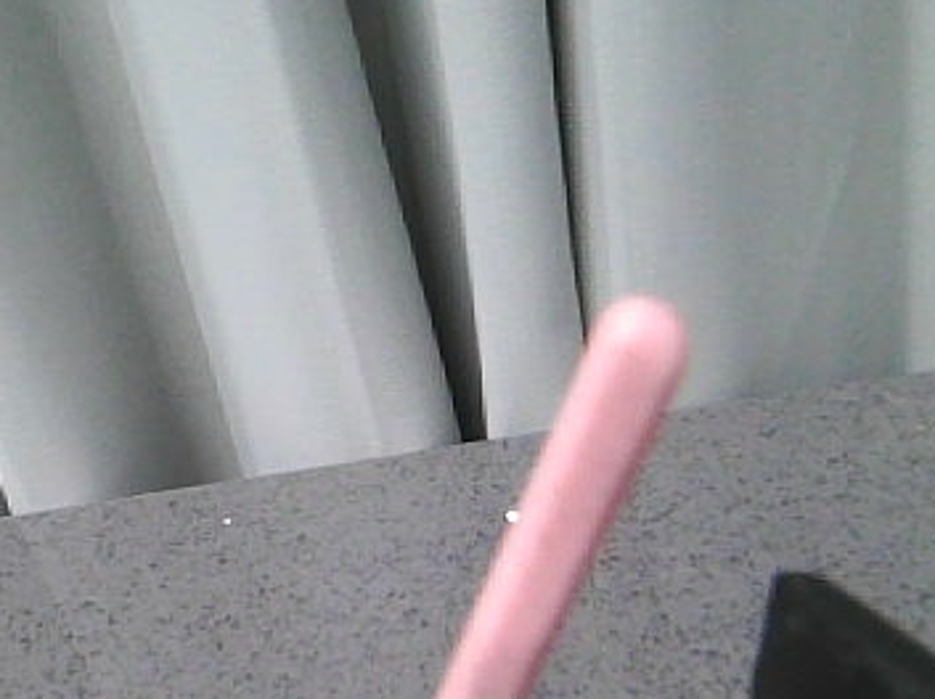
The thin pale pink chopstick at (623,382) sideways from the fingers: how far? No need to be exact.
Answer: About 0.02 metres to the right.
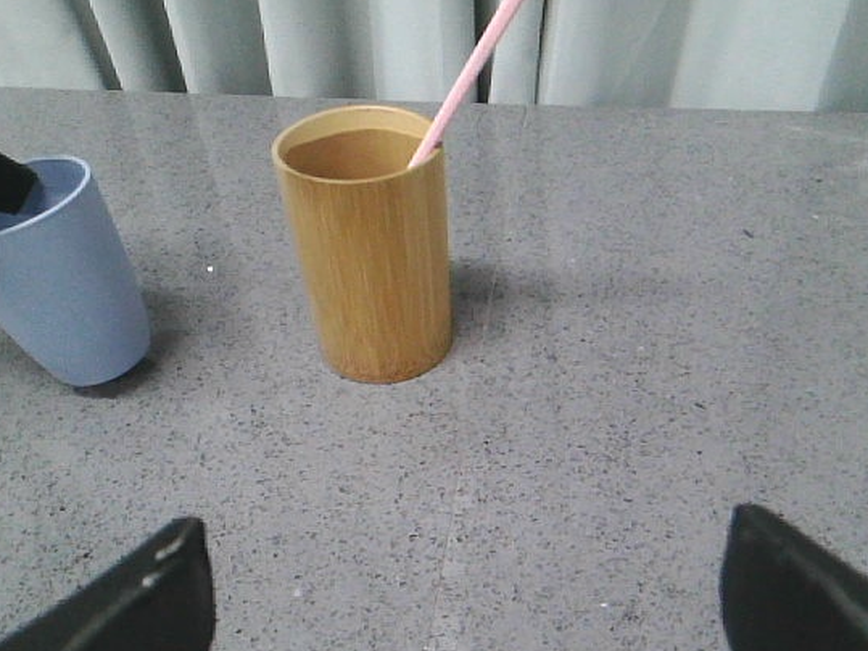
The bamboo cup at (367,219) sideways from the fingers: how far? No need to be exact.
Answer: About 0.05 metres to the left.
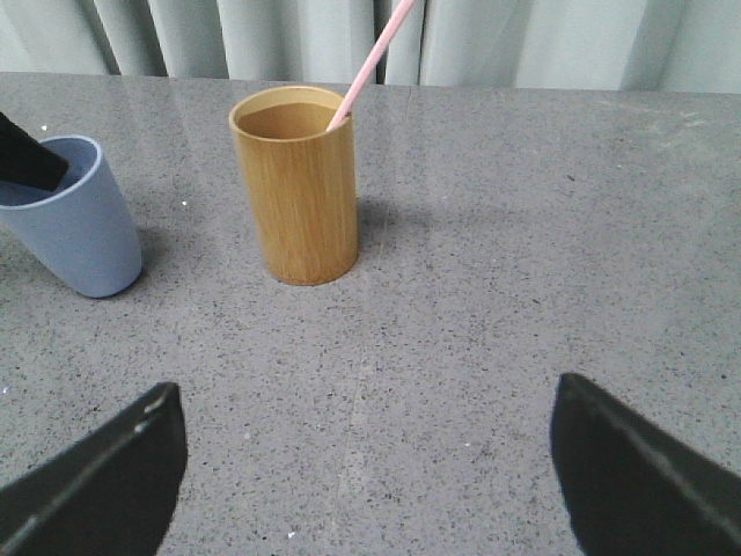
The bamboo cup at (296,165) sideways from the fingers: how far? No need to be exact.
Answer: About 0.05 metres to the left.
